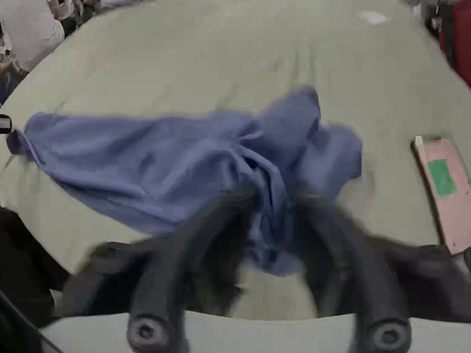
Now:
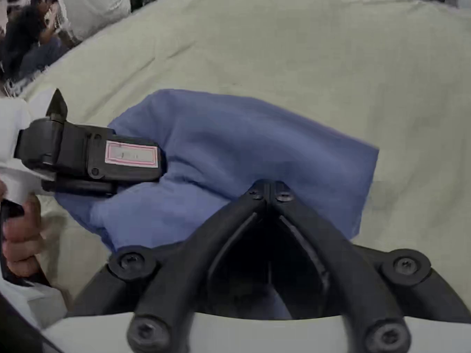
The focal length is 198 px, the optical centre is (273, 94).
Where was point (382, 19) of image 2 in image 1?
[234, 14]
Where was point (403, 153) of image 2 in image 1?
[171, 107]
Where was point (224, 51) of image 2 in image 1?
[111, 65]
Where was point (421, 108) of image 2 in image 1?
[202, 79]
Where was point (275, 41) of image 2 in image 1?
[141, 52]
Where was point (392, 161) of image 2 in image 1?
[162, 112]
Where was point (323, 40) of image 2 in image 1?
[170, 44]
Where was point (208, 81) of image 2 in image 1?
[98, 86]
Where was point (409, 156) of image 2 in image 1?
[173, 108]
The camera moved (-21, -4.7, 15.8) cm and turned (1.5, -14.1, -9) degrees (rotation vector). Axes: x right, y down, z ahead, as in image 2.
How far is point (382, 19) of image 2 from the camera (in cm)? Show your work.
Same point in image 1: (234, 14)
Lens distortion: too large to triangulate
Depth ≈ 42.1 cm
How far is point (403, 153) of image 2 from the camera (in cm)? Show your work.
Same point in image 1: (171, 107)
Lens distortion: too large to triangulate
Depth ≈ 15.4 cm
